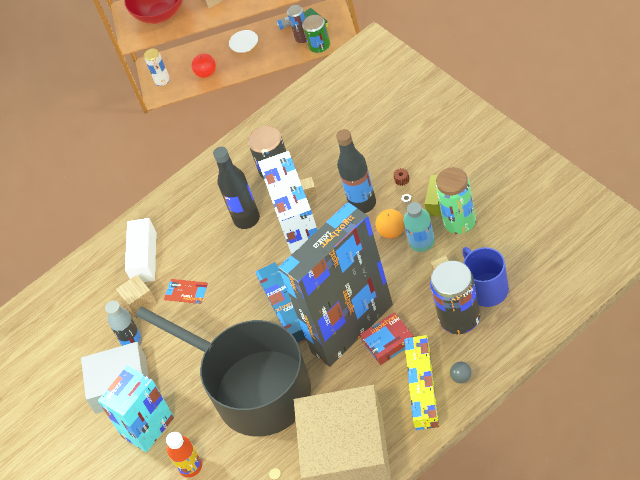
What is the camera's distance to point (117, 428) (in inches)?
108.56

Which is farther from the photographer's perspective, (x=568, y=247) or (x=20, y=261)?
(x=20, y=261)

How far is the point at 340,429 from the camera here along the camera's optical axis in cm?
260.6

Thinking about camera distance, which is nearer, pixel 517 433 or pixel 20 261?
pixel 517 433

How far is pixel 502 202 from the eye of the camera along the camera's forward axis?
295.0 cm

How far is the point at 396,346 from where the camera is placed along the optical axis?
108.78 inches

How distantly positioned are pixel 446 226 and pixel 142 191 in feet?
5.63

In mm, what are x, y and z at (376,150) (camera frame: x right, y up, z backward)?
(125, 198, -3097)

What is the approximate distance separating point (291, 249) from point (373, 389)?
385 mm

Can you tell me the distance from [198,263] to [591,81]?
1795 millimetres

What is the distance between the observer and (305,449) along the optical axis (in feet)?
8.52

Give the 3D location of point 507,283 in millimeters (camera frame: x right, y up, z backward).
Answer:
(375, -87, -2799)

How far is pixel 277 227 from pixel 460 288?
0.52 m

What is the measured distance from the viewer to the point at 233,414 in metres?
2.67

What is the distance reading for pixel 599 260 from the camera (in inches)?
111.05

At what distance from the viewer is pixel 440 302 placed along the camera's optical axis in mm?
2700
